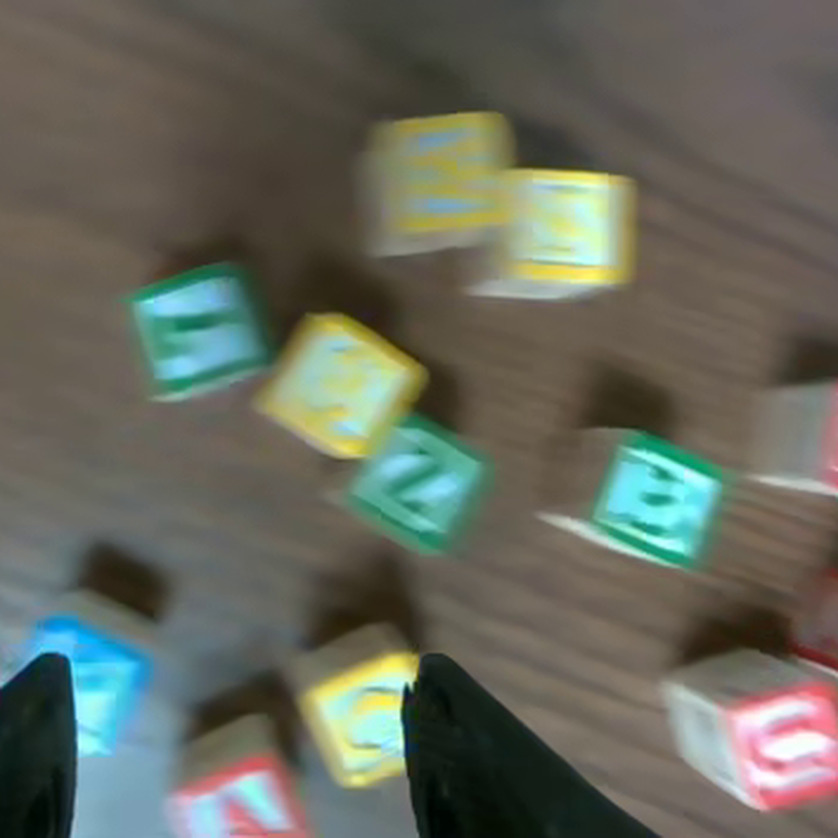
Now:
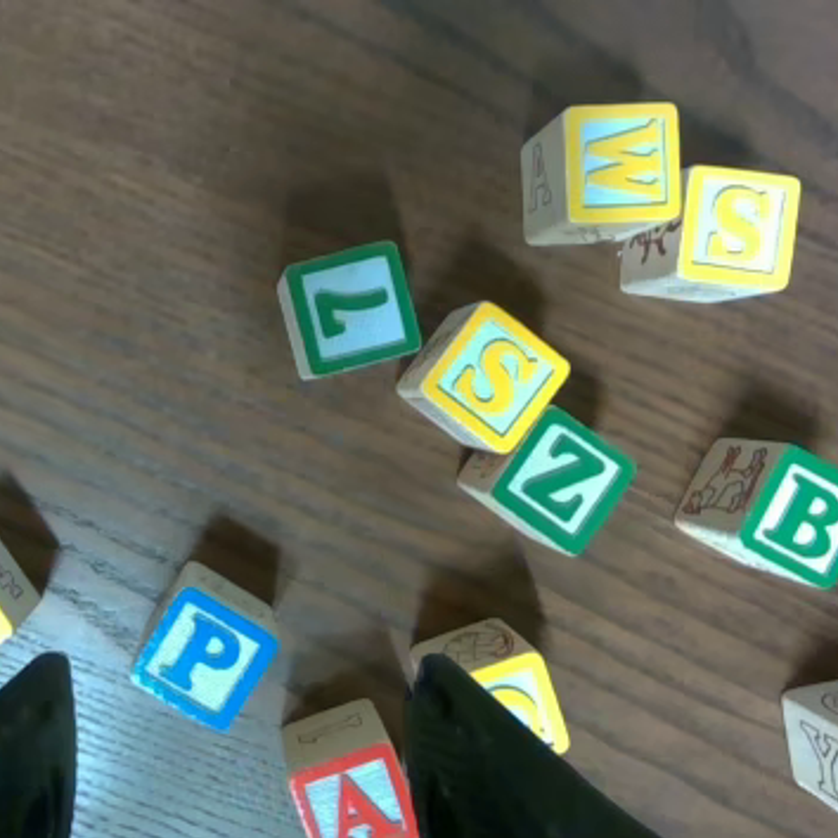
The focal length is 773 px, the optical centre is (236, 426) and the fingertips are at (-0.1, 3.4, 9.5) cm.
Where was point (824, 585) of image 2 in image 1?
[690, 565]
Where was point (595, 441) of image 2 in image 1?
[452, 441]
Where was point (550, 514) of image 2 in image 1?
[416, 516]
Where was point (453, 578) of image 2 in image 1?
[334, 586]
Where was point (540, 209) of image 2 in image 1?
[381, 221]
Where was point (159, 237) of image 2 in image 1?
[24, 273]
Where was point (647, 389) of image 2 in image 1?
[505, 386]
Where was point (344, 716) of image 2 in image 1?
[234, 730]
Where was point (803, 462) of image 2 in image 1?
[650, 447]
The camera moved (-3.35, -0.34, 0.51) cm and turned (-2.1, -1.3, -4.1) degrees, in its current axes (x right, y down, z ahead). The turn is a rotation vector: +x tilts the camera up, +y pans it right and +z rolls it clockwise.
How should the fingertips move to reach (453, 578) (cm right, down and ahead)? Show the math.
In image 1: (334, 586)
Lens distortion: small
With the camera's turn undone = (334, 586) rotated by (2.1, 1.3, 4.1) degrees = (340, 564)
Disparity in x = 340 - 453 = -113 px
Pixels from centre = 340 - 236 = 104 px
Depth = (focal length · move right - pixels from centre · move ahead) / disparity = (773 · (-3.35) - 104 · 0.51) / (-113) = (-2589.55 - 53.04) / (-113) = -2642.59 / (-113) = 23.4 cm
Right of the camera = (x - centre x) · depth / focal length = (453 - 236) · 23.4 / 773 = 6.6 cm
Down from the camera = (y - centre y) · depth / focal length = (578 - 426) · 23.4 / 773 = 4.6 cm
Offset = (right, down, depth) - fingertips = (6.6, 4.6, 23.4) - (-0.1, 3.4, 9.5) = (6.7, 1.2, 13.9) cm
Between the fingers? no
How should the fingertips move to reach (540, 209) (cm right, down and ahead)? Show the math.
In image 1: (381, 221)
Lens distortion: small
With the camera's turn undone = (381, 221) rotated by (2.1, 1.3, 4.1) degrees = (416, 201)
Disparity in x = 416 - 540 = -124 px
Pixels from centre = 416 - 236 = 180 px
Depth = (focal length · move right - pixels from centre · move ahead) / disparity = (773 · (-3.35) - 180 · 0.51) / (-124) = (-2589.55 - 91.8) / (-124) = -2681.35 / (-124) = 21.6 cm
Right of the camera = (x - centre x) · depth / focal length = (540 - 236) · 21.6 / 773 = 8.5 cm
Down from the camera = (y - centre y) · depth / focal length = (209 - 426) · 21.6 / 773 = -6.1 cm
Offset = (right, down, depth) - fingertips = (8.5, -6.1, 21.6) - (-0.1, 3.4, 9.5) = (8.6, -9.5, 12.1) cm
Between the fingers? no
